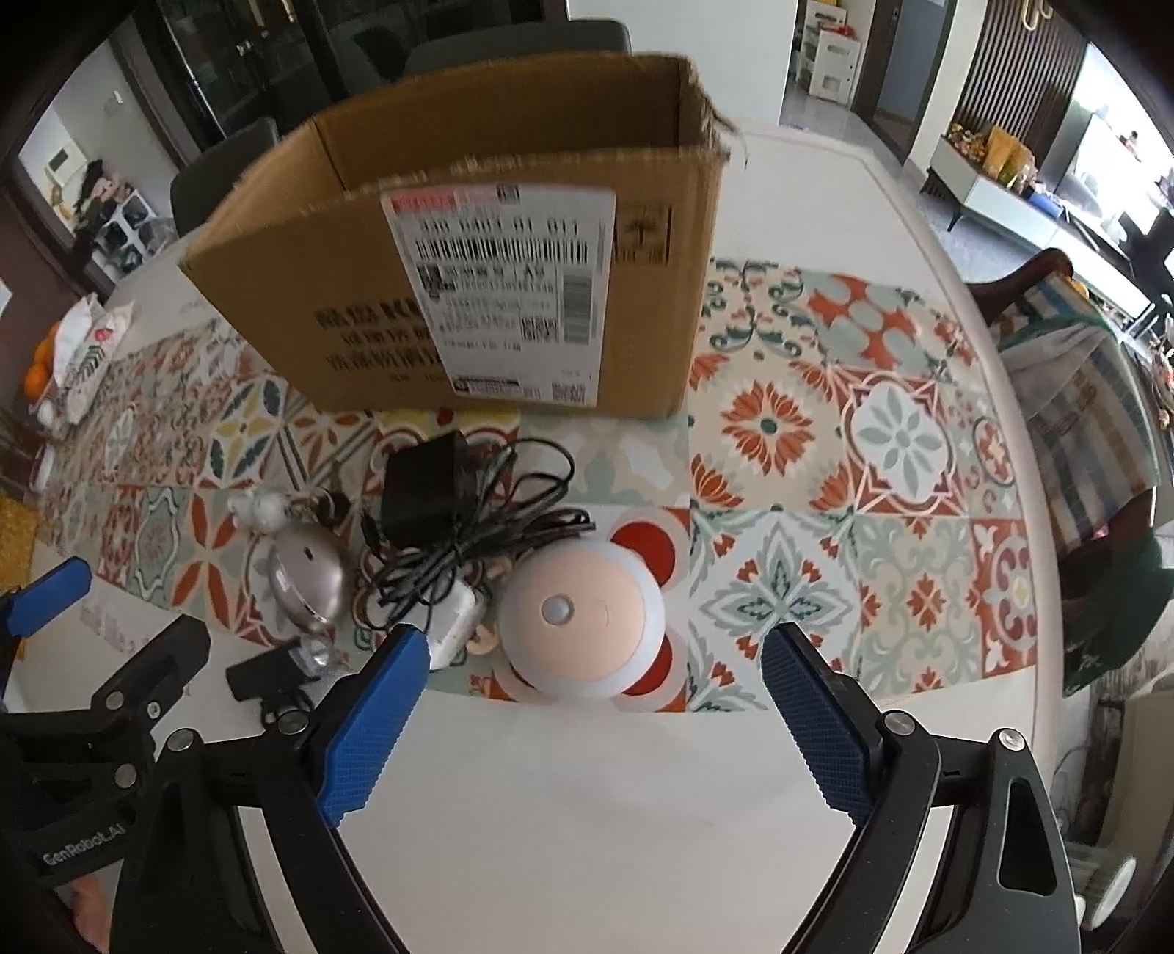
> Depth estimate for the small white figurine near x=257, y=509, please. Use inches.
Maybe 8.3 in.
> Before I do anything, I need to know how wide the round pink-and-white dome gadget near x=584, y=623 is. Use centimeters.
I'd put it at 7.0 cm.
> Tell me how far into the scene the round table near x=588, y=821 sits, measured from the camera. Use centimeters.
17.4 cm or so.
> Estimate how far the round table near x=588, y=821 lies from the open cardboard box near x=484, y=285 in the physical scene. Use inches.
Best guess: 9.1 in.
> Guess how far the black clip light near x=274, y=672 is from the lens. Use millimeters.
Roughly 178 mm.
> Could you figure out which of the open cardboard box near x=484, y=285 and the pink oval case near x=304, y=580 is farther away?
I think the pink oval case.
